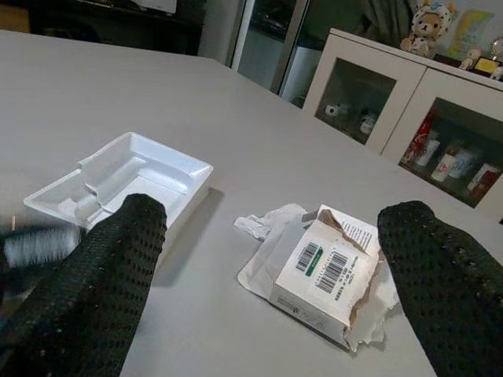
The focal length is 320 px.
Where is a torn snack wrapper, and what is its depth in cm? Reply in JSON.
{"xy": [325, 274], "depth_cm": 22.9}
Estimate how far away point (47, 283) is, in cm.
5.9
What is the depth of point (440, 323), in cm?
7.1
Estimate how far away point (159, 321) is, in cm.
21.3
